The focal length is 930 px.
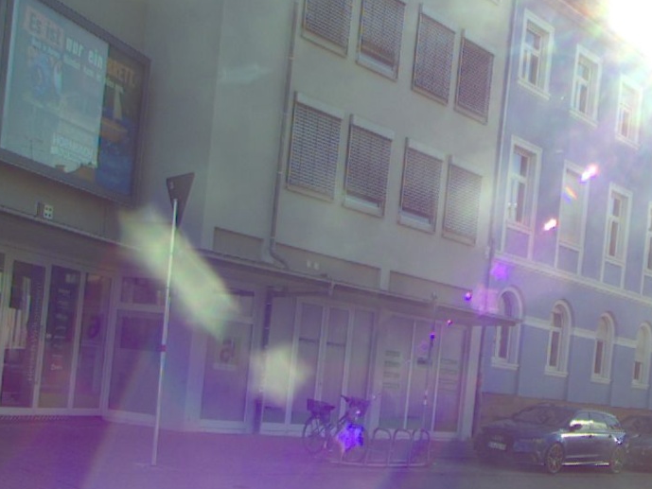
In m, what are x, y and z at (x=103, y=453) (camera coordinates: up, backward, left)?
(-3.01, -13.87, 3.30)

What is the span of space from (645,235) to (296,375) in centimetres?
1634

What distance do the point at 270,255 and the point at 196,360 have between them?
108 inches

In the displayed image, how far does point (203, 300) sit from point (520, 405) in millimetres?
11428

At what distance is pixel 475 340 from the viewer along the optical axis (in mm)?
24220

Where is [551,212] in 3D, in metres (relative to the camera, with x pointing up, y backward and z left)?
(0.87, -27.11, -6.56)

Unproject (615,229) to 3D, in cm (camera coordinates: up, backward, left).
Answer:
(48, -3054, -956)

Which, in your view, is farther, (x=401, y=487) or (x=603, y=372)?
(x=603, y=372)

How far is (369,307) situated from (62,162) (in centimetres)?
784

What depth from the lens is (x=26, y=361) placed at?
19.3 metres

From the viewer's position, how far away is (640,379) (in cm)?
3168

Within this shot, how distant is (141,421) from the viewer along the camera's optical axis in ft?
59.9

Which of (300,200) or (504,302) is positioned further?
(504,302)

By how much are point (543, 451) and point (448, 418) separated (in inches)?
172

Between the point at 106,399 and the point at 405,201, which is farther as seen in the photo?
the point at 405,201

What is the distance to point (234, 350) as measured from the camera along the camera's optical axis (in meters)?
18.8

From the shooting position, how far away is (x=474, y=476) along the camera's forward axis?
57.2ft

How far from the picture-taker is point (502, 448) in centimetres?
1962

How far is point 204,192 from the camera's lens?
60.4 ft

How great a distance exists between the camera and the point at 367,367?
70.4ft

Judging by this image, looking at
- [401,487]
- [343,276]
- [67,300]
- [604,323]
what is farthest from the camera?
[604,323]

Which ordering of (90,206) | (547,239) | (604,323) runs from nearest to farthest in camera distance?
(90,206) < (547,239) < (604,323)

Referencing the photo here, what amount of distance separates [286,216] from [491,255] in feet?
23.9
